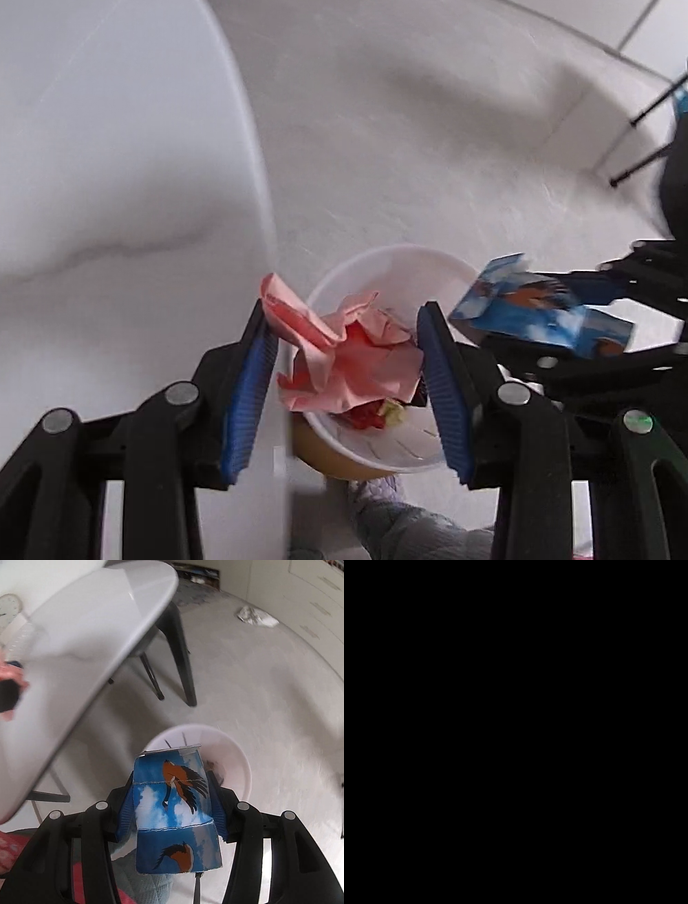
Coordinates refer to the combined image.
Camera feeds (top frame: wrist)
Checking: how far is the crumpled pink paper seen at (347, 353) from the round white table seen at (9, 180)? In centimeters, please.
24.4 centimeters
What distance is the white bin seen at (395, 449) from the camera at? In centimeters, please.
49.0 centimeters
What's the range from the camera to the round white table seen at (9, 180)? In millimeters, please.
206 millimeters
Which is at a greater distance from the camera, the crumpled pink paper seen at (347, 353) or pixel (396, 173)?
pixel (396, 173)
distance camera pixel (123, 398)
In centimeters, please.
18.5 centimeters
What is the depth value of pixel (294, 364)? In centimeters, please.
12.4 centimeters
